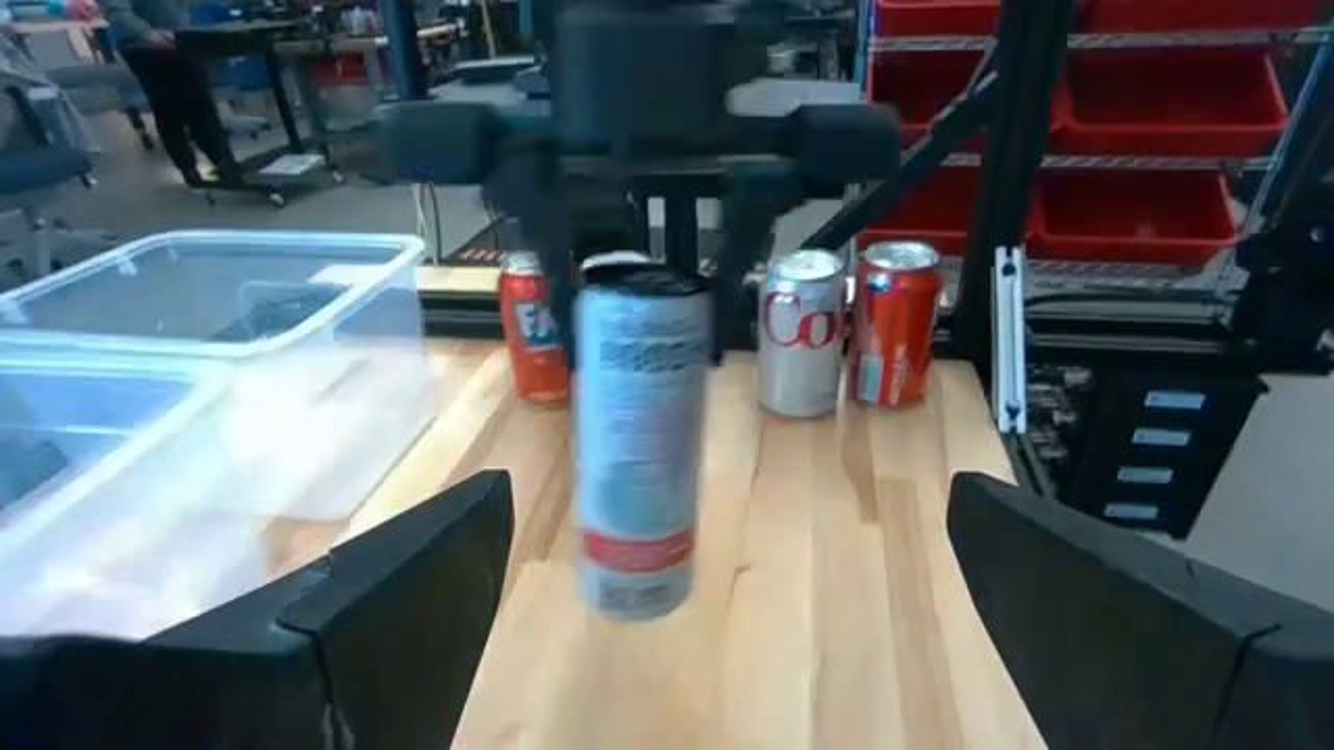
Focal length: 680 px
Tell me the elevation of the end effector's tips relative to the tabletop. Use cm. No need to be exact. I'd estimate 25 cm.
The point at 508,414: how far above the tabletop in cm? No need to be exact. Its height is 0 cm.
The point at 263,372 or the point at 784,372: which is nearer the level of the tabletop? The point at 784,372 is lower.
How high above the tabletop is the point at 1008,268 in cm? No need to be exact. It's 9 cm up.
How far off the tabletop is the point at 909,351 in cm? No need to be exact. Its height is 5 cm.
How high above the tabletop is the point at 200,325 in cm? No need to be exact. Its height is 7 cm.
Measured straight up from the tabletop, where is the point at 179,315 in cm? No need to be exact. It's 9 cm up.
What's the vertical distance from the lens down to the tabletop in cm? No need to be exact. The camera is at 32 cm.
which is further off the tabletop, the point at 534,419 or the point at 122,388 The point at 122,388 is higher.
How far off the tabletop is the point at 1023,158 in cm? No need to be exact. It's 17 cm up.
